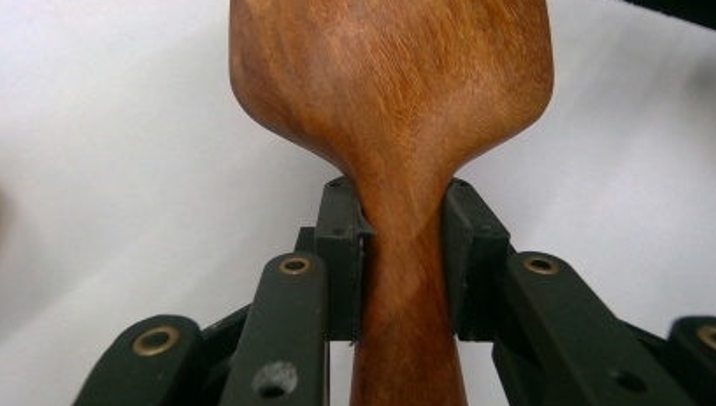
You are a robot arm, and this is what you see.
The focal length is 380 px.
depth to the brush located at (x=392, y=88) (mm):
76
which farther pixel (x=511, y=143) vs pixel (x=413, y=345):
pixel (x=511, y=143)
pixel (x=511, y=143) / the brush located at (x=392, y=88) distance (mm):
138
